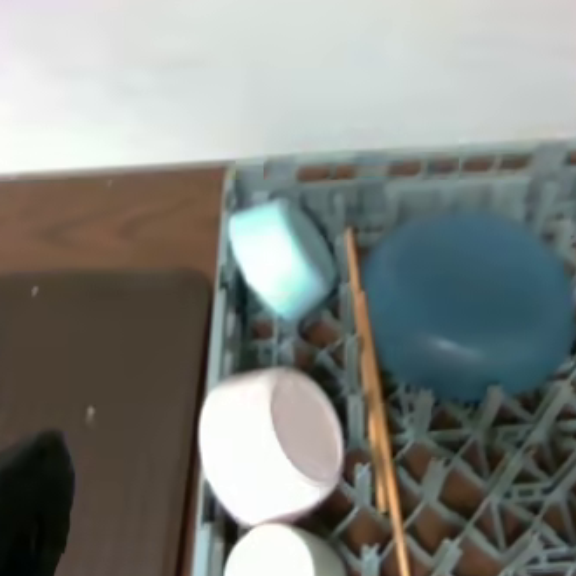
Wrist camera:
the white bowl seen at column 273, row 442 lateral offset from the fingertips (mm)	left 48
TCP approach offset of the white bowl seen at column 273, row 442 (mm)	227
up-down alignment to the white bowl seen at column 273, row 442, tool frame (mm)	down 195
